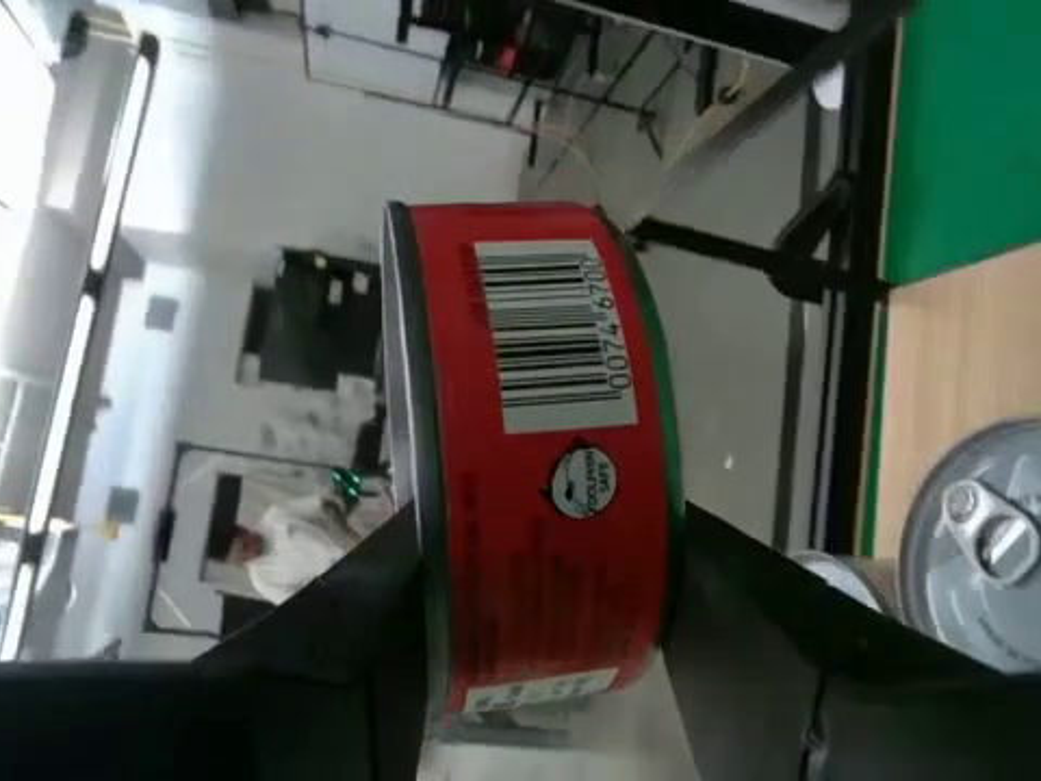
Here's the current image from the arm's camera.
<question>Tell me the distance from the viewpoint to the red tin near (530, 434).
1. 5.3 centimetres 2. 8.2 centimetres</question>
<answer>2.</answer>
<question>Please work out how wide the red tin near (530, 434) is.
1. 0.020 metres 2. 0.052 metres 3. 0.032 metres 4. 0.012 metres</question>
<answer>3.</answer>
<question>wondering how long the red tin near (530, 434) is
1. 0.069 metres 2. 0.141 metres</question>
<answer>1.</answer>
